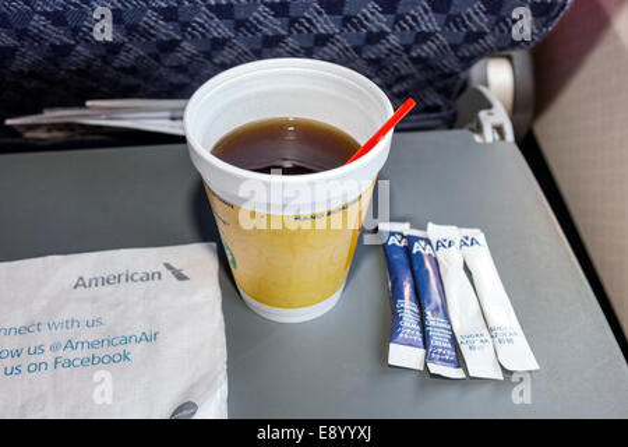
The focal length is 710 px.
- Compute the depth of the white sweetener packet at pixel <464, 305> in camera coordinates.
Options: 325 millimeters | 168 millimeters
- 325 millimeters
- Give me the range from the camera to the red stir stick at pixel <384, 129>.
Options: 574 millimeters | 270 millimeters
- 270 millimeters
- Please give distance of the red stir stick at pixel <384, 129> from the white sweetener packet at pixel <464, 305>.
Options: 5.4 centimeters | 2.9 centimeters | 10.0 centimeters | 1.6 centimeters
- 10.0 centimeters
